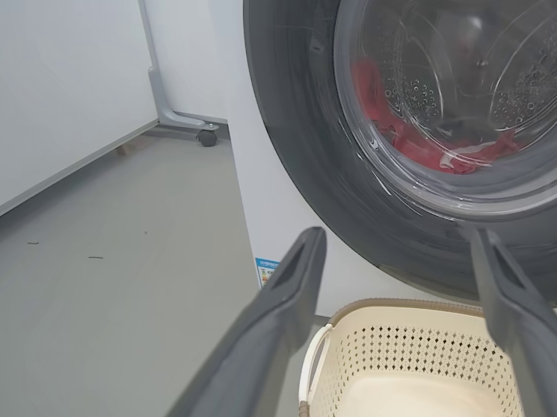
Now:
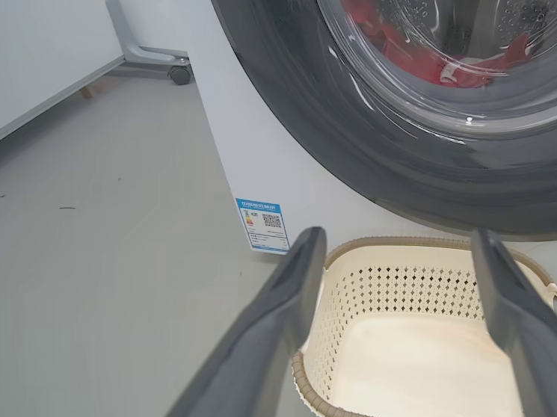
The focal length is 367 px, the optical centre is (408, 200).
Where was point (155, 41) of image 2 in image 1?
[188, 107]
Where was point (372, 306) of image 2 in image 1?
[373, 364]
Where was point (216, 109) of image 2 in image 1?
[247, 180]
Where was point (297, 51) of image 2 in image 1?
[322, 140]
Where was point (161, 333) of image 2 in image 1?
[174, 381]
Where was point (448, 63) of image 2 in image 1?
[446, 153]
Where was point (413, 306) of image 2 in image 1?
[411, 366]
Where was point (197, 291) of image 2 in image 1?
[210, 342]
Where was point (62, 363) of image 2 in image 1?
[81, 405]
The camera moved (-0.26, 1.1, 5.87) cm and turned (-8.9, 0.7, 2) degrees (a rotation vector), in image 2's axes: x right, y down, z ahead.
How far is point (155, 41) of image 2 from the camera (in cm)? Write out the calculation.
Match in image 1: (188, 107)
Lens distortion: too large to triangulate
Depth ≈ 95.4 cm
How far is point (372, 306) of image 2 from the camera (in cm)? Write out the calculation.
Match in image 1: (373, 364)
Lens distortion: small
Without the rotation = (373, 364) rotated by (8.9, -0.7, -2) degrees = (375, 301)
Shift in y = 301 − 306 = -5 px, too small to triangulate
Depth ≈ 48.2 cm
